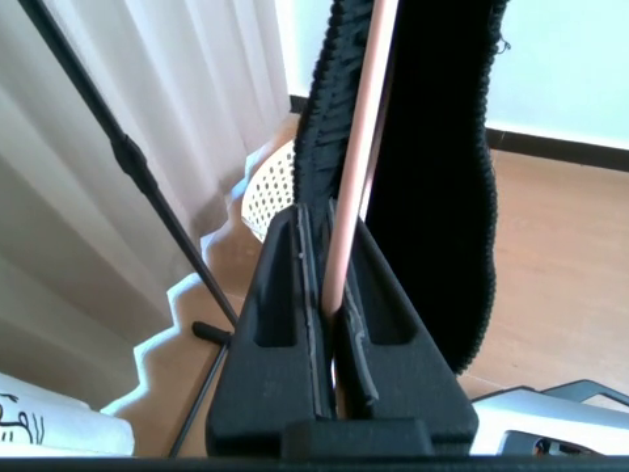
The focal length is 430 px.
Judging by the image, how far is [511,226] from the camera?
4.569 feet

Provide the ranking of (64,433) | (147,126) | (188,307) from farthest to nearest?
(188,307) → (147,126) → (64,433)

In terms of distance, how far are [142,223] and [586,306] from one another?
1.215 m

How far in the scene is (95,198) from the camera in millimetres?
872

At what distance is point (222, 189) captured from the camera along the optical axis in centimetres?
132.8

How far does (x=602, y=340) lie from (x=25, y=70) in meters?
1.420

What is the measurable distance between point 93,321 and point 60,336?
0.095 meters

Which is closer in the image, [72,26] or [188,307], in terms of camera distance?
[72,26]

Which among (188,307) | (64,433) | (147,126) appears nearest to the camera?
(64,433)

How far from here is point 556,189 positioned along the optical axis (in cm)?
144.5

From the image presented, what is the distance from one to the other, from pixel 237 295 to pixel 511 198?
0.957 metres

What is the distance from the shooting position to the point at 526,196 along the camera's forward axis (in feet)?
4.757

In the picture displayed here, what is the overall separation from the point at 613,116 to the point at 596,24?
0.304m

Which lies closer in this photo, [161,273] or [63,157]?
[63,157]

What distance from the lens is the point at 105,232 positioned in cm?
93.5

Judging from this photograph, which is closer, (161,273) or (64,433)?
(64,433)

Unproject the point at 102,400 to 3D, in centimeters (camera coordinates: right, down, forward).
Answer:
(-58.6, 45.6, 112.4)

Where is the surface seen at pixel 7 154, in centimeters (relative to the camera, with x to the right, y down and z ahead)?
(-51.4, -13.7, 66.6)

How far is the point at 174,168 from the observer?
41.27 inches

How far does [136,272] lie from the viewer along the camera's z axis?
1.088 metres

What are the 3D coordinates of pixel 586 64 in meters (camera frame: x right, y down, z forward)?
(0.745, -0.471, 1.209)

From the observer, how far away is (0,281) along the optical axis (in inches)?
28.90

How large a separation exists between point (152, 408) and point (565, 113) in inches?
59.65
